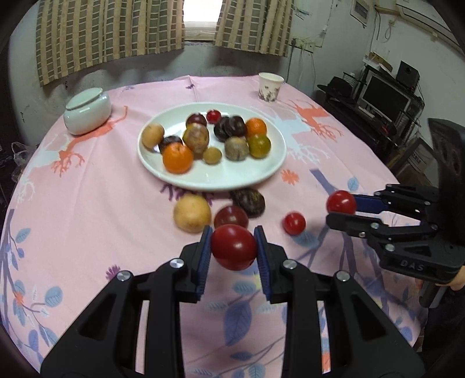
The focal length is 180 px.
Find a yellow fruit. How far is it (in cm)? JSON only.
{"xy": [192, 214], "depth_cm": 19.2}
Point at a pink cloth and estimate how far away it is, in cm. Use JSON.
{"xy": [102, 203], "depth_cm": 20.7}
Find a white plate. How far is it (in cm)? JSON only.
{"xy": [270, 171], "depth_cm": 23.9}
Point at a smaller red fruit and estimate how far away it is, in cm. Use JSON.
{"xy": [341, 202], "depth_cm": 14.1}
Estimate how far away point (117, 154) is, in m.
0.272
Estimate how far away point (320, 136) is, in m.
0.391
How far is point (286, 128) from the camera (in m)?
0.396
